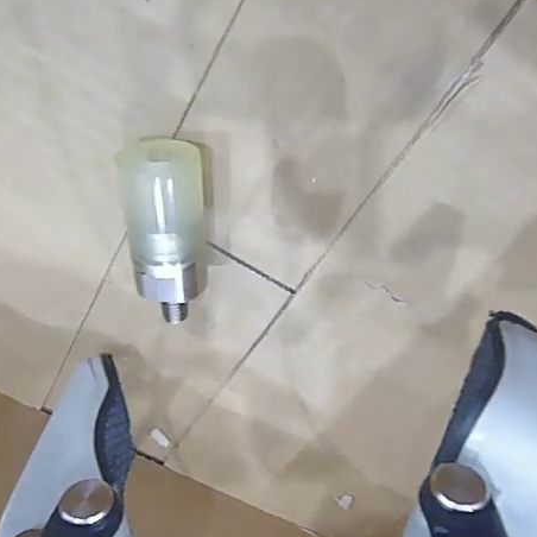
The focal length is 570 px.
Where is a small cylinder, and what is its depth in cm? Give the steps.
Position in the image: (162, 203)
Edges: (128, 233), (205, 226)
Span in pixels = √((205 - 128)² + (233 - 226)²) = 77 px
Actual span ≈ 2.4 cm
Depth = focal length × actual span / span in pixels = 570 × 2.4 / 77 = 17.8 cm
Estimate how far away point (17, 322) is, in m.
0.22
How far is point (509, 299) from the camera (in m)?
0.20
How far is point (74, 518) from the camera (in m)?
0.08
